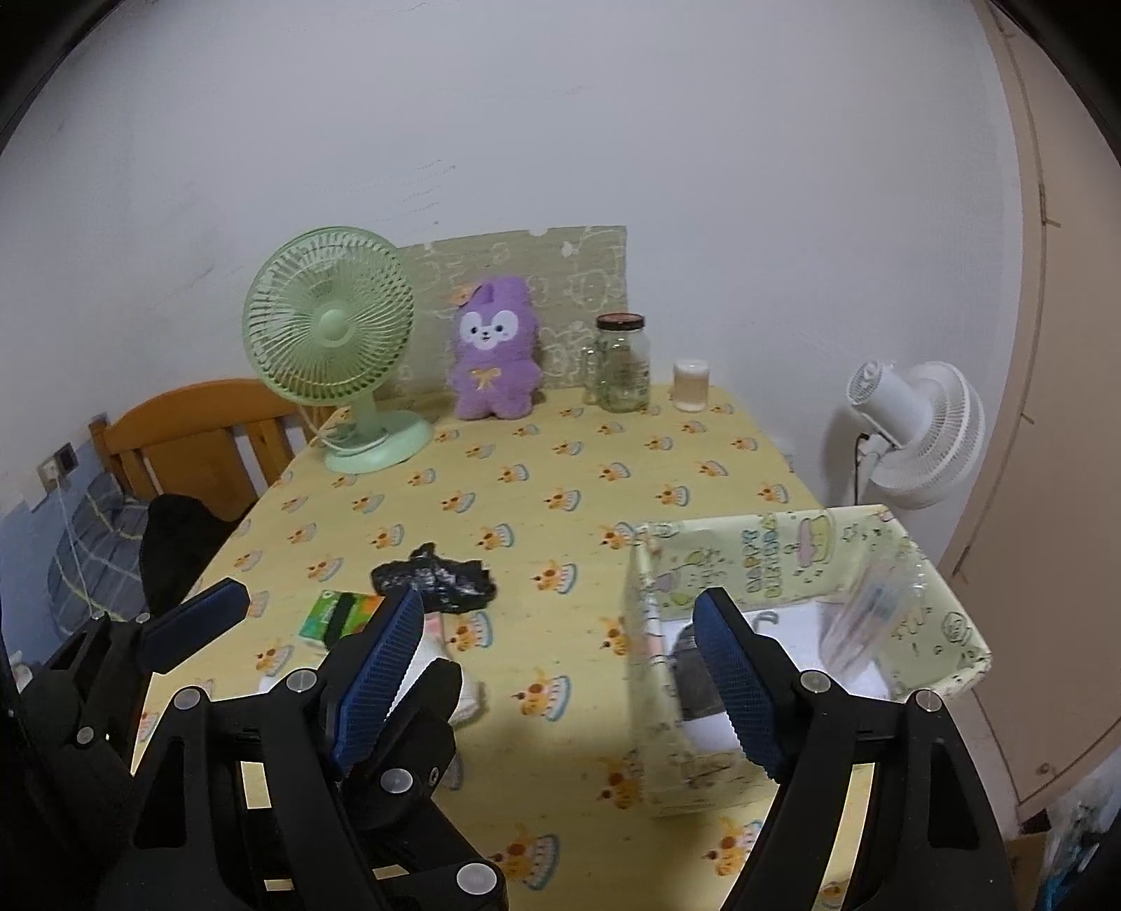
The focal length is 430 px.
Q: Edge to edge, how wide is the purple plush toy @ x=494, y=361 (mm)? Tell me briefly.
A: I'd estimate 125mm.
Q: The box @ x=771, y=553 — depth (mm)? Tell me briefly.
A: About 260mm from the camera.
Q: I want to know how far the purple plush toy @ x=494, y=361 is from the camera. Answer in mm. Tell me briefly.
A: Approximately 606mm.
